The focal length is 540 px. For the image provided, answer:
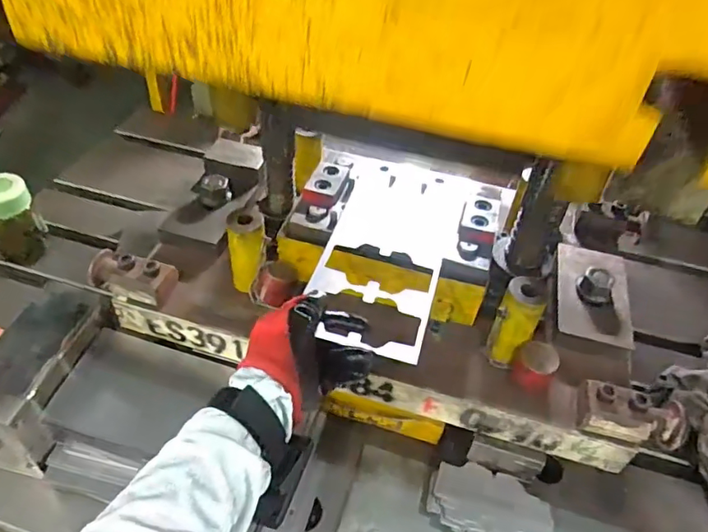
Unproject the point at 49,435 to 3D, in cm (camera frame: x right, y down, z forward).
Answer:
(-32.8, 18.2, 57.6)

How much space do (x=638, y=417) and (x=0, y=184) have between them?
2.793 ft

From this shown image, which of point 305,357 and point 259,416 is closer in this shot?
point 259,416

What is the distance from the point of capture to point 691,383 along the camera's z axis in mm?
720

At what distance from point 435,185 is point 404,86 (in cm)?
45.8

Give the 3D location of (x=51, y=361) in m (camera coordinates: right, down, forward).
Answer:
(-0.309, 0.098, 0.545)

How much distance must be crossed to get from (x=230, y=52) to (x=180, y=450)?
25.3 centimetres

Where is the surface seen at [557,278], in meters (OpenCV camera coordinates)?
(0.245, 0.015, 0.653)

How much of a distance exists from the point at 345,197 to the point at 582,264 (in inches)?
11.78

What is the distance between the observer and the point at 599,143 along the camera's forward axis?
20.1cm

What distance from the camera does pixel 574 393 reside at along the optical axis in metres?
0.553

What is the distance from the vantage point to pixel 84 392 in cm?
56.4

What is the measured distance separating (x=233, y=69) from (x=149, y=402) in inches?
19.13

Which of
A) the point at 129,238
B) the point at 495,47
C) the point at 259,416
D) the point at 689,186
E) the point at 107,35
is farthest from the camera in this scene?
the point at 689,186

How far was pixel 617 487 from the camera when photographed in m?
0.624

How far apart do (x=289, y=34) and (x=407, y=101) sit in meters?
0.053

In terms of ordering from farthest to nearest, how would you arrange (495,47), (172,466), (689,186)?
1. (689,186)
2. (172,466)
3. (495,47)

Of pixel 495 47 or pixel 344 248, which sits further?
pixel 344 248

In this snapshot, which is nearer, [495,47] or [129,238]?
[495,47]

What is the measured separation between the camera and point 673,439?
0.513m

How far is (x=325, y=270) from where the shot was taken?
1.766ft

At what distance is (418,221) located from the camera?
23.96 inches

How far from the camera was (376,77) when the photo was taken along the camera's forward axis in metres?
0.211
